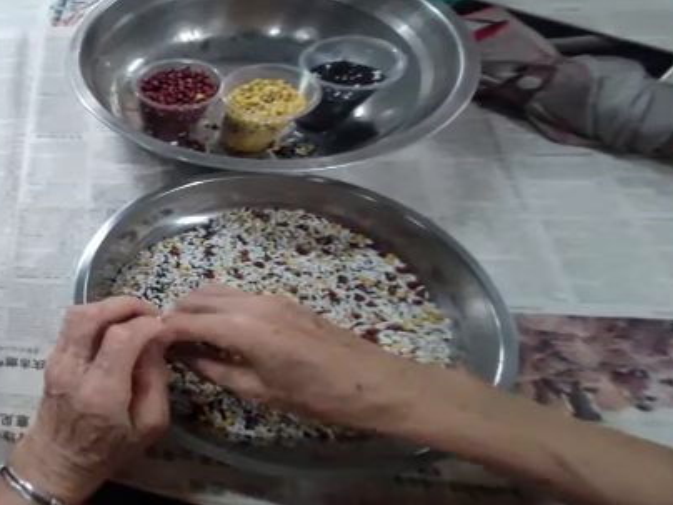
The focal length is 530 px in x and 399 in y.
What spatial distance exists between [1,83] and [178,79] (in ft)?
0.58

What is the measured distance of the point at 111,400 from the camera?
0.900ft

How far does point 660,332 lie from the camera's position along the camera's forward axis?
50.7 cm

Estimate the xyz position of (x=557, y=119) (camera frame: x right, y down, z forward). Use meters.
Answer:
(0.144, -0.133, 0.543)

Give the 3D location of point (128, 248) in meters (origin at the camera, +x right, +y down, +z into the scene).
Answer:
(-0.130, 0.000, 0.391)

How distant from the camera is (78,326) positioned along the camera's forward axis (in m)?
0.28

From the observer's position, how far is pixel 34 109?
1.364 feet

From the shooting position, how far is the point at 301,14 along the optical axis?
44.8 centimetres

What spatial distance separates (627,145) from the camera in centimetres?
55.2

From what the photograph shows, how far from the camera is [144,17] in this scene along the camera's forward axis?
42.9 centimetres

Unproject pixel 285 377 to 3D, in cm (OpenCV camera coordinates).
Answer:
(-2.2, 8.2, 30.4)

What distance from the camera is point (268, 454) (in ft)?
1.22

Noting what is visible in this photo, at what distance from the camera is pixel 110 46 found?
1.349ft
